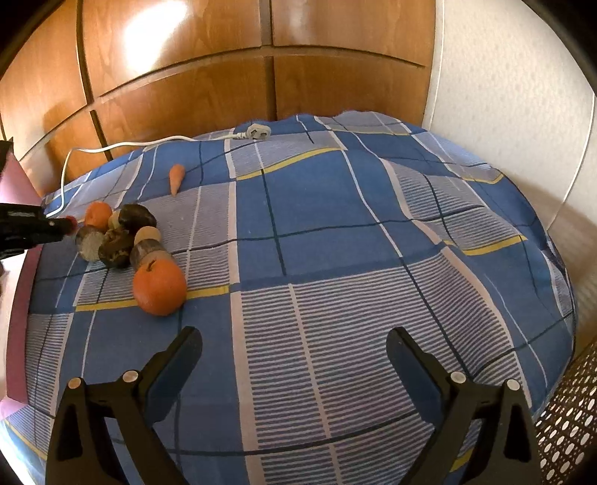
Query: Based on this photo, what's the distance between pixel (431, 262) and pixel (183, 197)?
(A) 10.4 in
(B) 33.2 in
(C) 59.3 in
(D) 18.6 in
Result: A
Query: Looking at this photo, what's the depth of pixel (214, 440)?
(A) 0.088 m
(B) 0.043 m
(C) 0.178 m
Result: A
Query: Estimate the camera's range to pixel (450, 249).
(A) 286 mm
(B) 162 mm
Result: B
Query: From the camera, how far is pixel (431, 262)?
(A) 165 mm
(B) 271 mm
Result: A
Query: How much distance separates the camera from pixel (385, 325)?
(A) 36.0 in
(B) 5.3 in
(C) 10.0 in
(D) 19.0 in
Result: B
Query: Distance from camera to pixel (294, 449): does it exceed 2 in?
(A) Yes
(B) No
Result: A
